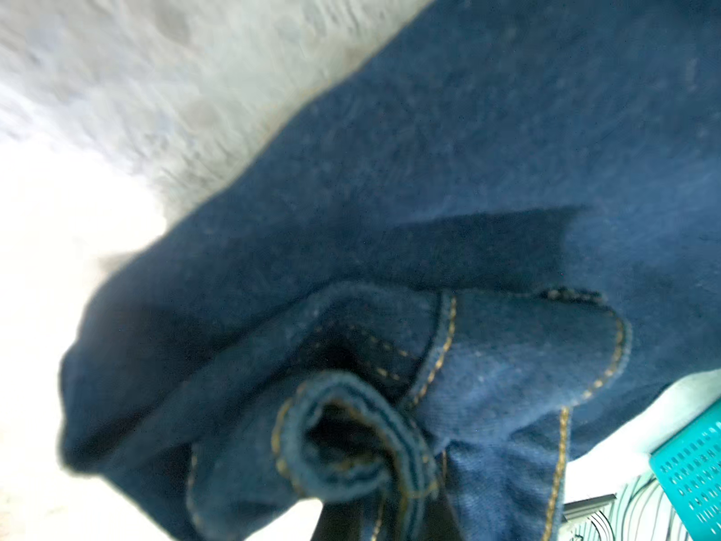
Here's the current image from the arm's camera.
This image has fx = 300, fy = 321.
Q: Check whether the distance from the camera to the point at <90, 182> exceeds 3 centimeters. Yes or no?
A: Yes
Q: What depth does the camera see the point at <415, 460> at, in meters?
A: 0.069 meters.
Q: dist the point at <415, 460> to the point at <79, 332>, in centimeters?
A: About 8.3 centimeters, straight-line.
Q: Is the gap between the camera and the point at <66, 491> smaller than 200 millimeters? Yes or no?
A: Yes
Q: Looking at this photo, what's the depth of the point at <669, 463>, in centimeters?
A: It's 36.2 centimeters away.
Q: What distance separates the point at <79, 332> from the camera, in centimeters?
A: The camera is 7.5 centimeters from the point at <79, 332>.
